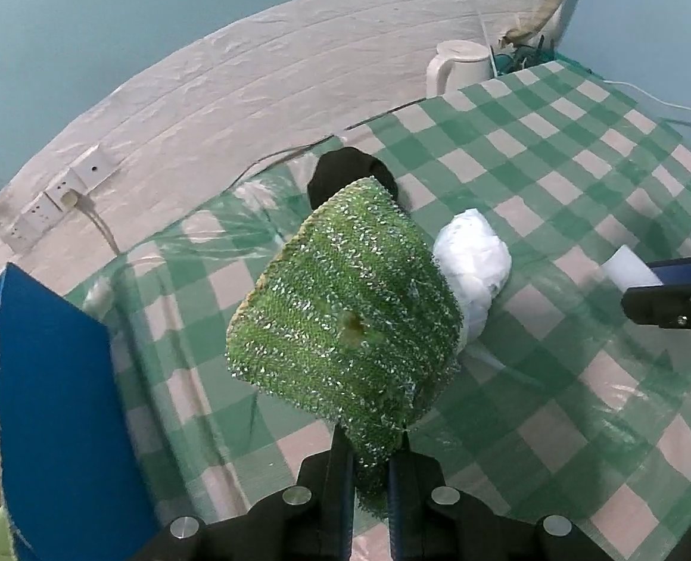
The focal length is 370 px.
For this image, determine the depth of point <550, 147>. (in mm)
301 millimetres
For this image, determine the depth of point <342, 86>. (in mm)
796 millimetres
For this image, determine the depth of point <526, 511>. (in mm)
147 millimetres
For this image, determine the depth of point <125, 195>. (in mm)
722 millimetres
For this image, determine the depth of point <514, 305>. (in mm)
226 millimetres
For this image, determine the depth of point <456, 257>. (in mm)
203 millimetres
